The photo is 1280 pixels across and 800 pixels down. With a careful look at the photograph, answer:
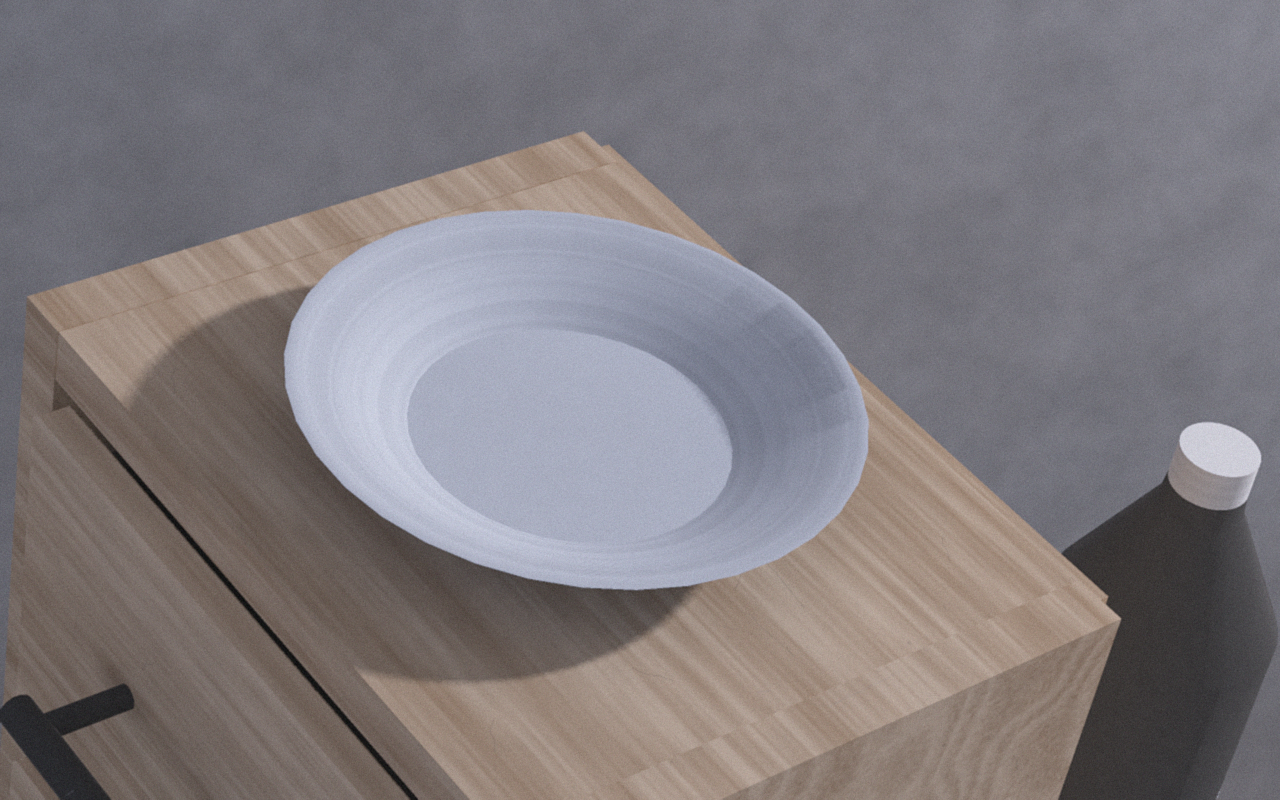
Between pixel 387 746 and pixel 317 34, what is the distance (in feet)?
1.911

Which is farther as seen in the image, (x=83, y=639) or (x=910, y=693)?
(x=83, y=639)

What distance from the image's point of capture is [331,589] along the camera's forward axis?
0.860 m

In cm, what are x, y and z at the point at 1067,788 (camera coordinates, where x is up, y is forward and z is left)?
(-14.7, 123.5, -16.1)

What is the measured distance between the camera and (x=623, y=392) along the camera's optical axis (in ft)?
3.074

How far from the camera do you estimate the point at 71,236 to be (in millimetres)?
1391

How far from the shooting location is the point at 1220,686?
1.195 metres

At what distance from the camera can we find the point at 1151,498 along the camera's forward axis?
3.921 ft

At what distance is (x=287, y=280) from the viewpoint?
95.8 centimetres

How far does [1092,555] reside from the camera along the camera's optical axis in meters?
1.209

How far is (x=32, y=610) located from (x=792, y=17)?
1.893 ft

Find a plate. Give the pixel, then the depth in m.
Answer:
[576, 399], 0.931 m

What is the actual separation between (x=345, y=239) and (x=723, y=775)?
0.233 m

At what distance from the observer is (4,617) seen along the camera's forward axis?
1522 mm

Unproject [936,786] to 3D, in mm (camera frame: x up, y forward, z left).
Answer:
(-105, 893, -81)

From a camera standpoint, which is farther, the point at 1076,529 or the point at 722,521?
the point at 1076,529

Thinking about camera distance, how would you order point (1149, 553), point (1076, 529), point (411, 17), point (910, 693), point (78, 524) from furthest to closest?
1. point (1076, 529)
2. point (411, 17)
3. point (1149, 553)
4. point (78, 524)
5. point (910, 693)

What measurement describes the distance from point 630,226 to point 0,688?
0.679 meters
